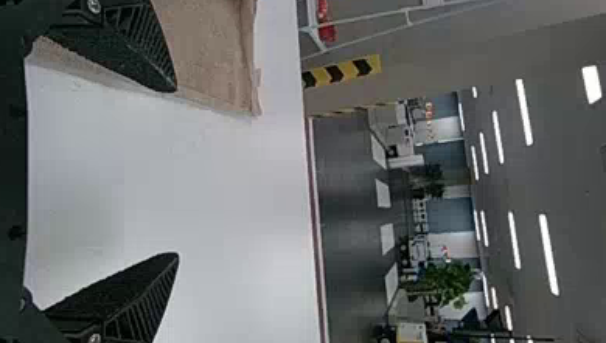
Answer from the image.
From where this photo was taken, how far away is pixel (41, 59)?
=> Around 209 mm
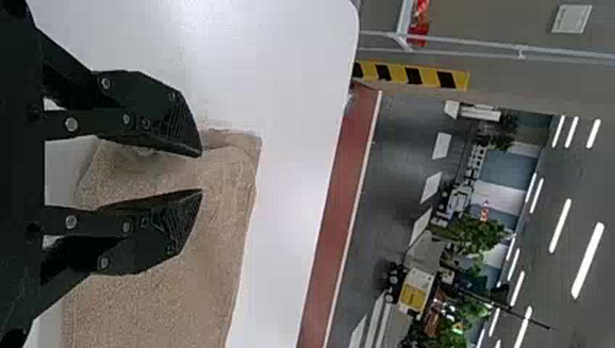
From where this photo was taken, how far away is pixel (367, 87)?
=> Around 2668 mm
